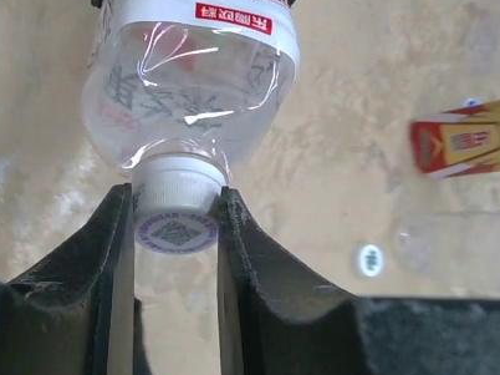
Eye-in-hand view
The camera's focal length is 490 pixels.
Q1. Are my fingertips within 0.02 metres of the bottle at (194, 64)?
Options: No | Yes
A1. No

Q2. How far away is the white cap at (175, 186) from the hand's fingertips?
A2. 1.1 centimetres

